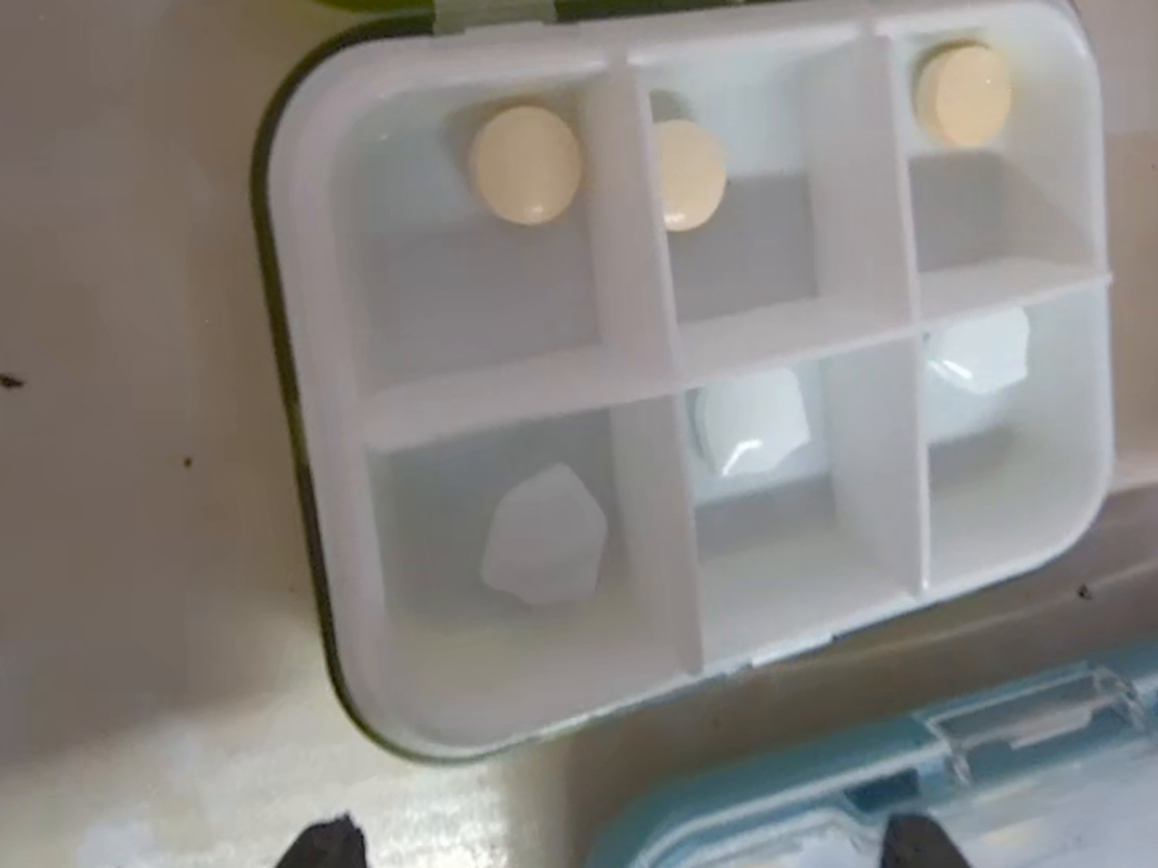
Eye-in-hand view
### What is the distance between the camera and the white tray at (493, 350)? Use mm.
115mm

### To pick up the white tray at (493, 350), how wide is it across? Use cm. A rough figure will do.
6cm

